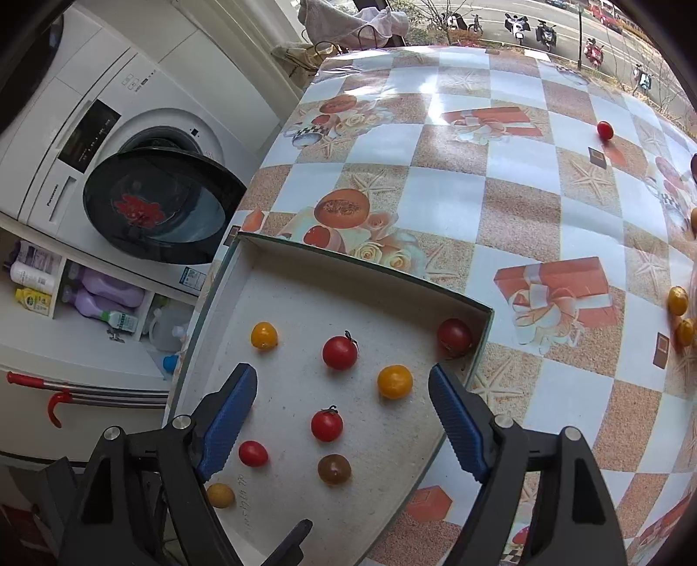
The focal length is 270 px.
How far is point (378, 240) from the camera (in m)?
0.204
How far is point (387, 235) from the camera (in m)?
0.202
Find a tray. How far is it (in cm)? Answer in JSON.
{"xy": [313, 293], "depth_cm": 21.2}
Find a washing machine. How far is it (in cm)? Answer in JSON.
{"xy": [139, 180], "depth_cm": 38.5}
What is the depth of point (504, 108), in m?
0.185
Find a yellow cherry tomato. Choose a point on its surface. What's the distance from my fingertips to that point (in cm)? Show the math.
Where the fingertips would meet: pixel (344, 371), depth ≈ 12.9 cm
Yellow cherry tomato: pixel (395, 382), depth ≈ 15.2 cm
Forward = object depth − fingertip depth = 15.2 − 12.9 = 2.3 cm
Right of the fingertips ≈ 3.1 cm
Down from the fingertips ≈ 1.4 cm
Straight-line distance = √(forward² + right² + down²) = √(2.3² + 3.1² + 1.4²) = 4.1 cm
